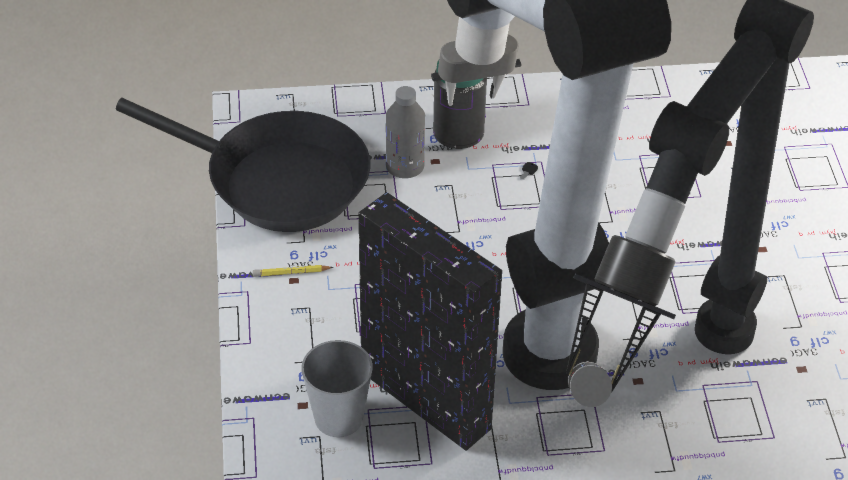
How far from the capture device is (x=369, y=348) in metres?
2.314

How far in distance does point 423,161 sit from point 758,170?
64.7 centimetres

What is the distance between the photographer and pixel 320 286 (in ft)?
8.128

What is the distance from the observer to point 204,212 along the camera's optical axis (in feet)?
12.230

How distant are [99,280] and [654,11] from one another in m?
1.964

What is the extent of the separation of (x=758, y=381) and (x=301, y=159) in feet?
2.523

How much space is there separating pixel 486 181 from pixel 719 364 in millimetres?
472

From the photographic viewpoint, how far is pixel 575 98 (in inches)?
77.61

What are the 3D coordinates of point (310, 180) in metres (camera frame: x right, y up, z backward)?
(-0.171, 0.090, -2.621)

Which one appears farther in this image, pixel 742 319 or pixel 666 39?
pixel 742 319

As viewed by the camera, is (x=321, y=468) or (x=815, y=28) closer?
(x=321, y=468)

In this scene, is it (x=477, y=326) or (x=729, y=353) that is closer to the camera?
(x=477, y=326)

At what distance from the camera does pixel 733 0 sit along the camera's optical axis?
167.70 inches

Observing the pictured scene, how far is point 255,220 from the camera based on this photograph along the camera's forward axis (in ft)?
8.282

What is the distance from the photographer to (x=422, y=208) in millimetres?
2589

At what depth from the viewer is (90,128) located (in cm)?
390.7

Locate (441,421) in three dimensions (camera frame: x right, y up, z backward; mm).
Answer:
(23, -238, -2282)
